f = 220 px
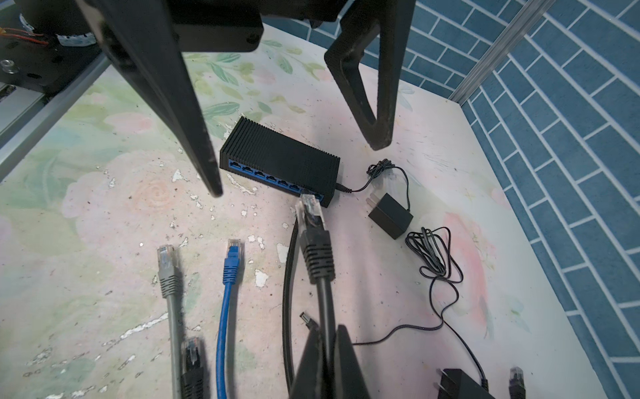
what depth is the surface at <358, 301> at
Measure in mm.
Depth: 252 mm.
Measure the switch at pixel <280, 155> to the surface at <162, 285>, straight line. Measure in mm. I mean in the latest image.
174 mm or so.
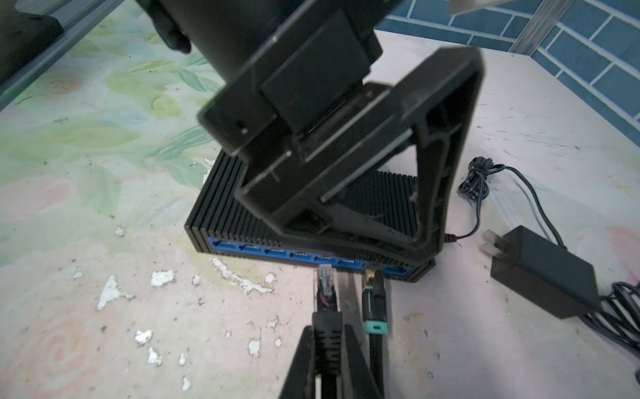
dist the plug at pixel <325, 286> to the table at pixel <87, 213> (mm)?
Best guess: 157 mm.
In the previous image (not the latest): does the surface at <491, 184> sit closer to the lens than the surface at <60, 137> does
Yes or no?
no
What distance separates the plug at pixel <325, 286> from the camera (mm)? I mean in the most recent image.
That's 103 mm.
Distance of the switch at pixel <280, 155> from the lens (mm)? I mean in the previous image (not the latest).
Maybe 281 mm.
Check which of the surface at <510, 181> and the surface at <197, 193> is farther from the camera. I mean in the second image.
That would be the surface at <510, 181>.
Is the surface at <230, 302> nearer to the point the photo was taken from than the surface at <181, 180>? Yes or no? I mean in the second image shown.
yes
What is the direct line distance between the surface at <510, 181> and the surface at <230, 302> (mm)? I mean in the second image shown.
That's roughly 272 mm.
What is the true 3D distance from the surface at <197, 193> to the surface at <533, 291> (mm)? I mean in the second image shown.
roughly 238 mm
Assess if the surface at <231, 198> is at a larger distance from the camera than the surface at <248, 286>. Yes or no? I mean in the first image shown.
yes
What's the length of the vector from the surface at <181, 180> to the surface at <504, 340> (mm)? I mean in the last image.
roughly 239 mm
